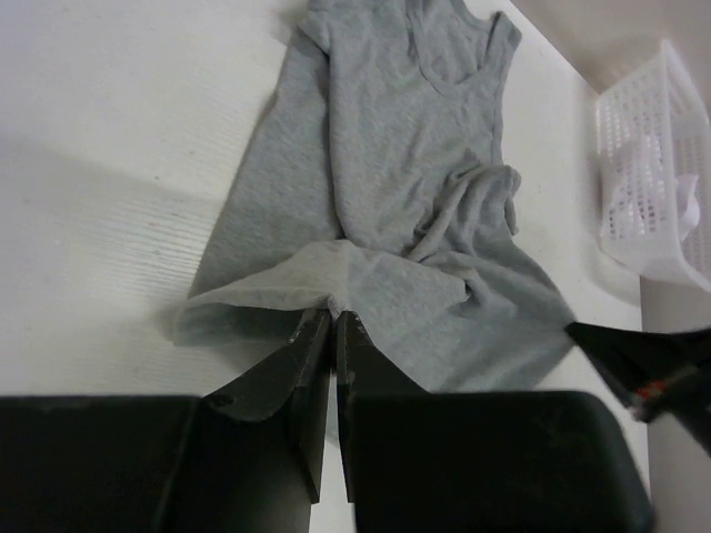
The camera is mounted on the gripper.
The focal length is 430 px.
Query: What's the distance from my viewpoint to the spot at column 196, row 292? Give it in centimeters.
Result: about 26.6 cm
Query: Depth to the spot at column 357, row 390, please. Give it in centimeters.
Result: about 8.0 cm
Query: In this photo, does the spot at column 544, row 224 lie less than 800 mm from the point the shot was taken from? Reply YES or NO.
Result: YES
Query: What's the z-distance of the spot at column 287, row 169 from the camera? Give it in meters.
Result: about 0.319 m
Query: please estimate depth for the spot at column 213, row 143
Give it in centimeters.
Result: about 28.6 cm
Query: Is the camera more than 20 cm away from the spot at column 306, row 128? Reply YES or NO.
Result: YES
